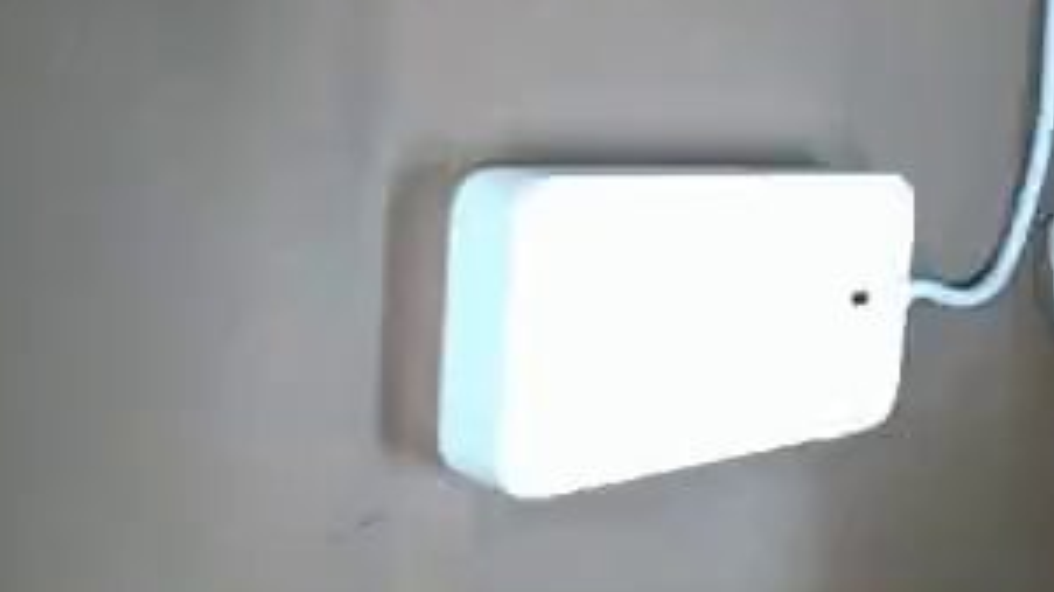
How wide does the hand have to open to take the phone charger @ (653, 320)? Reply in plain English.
Probably around 8.7 cm.
